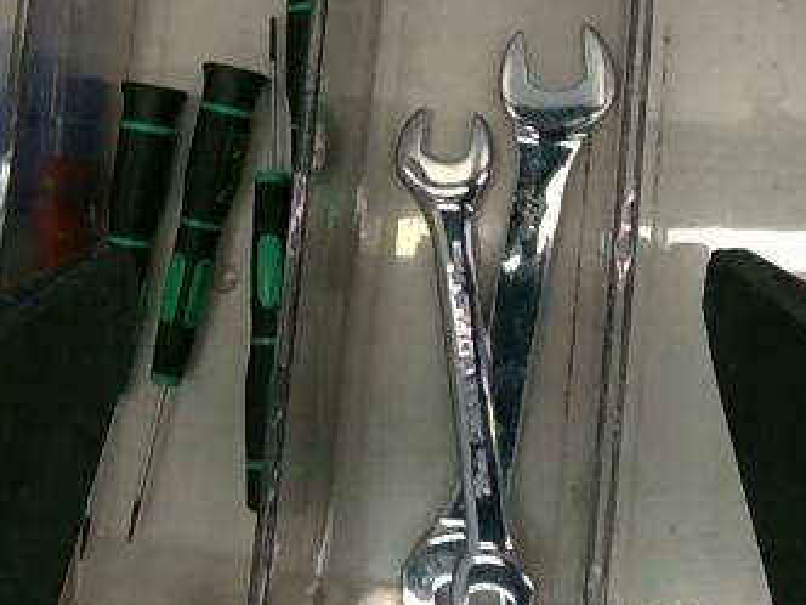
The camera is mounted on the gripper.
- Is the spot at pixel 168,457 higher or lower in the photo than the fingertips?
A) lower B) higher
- A)
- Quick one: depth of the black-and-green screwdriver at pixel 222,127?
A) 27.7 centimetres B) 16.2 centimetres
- A)
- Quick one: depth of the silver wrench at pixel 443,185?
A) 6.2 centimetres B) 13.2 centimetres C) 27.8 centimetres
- C)
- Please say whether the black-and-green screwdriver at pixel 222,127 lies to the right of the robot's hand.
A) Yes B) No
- B)
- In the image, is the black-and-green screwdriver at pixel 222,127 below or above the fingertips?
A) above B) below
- A)
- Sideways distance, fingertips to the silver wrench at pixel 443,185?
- right 0.3 centimetres
